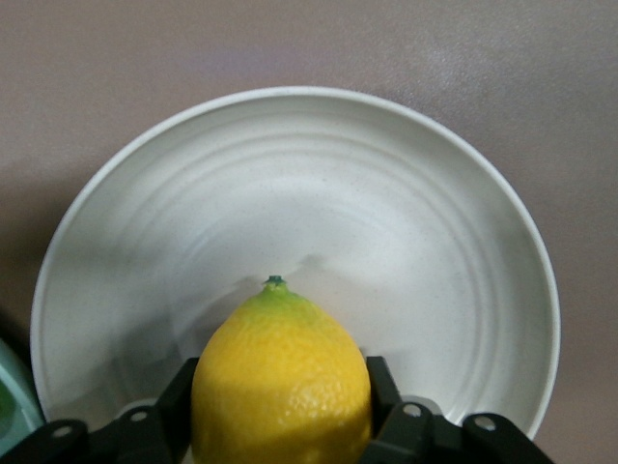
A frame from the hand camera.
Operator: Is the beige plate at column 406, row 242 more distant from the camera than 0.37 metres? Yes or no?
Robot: no
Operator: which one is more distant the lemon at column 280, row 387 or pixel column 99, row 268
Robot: pixel column 99, row 268
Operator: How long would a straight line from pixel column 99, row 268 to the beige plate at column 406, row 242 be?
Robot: 0.121 metres
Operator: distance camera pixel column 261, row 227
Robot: 0.151 metres
